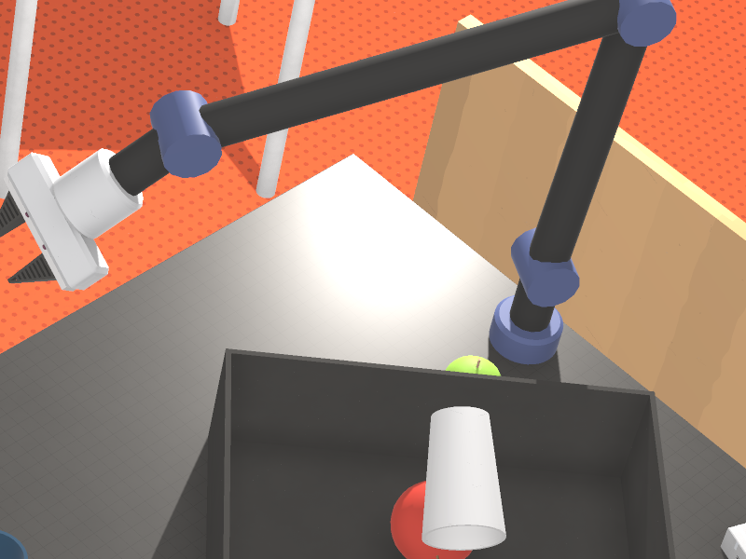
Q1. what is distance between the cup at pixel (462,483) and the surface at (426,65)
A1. 1.2 feet

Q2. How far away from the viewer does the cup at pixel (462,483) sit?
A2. 8.6 feet

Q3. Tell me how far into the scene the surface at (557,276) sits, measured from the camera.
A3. 9.4 feet

